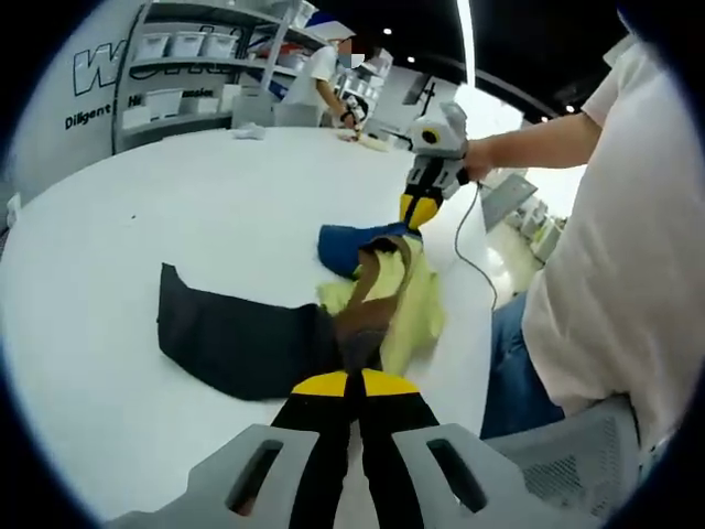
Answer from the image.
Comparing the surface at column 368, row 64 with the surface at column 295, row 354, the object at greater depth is the surface at column 368, row 64.
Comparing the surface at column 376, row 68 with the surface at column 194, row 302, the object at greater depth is the surface at column 376, row 68.
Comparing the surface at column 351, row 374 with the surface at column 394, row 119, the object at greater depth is the surface at column 394, row 119.
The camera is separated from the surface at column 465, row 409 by 207 mm.
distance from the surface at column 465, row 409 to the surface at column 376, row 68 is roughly 4960 mm
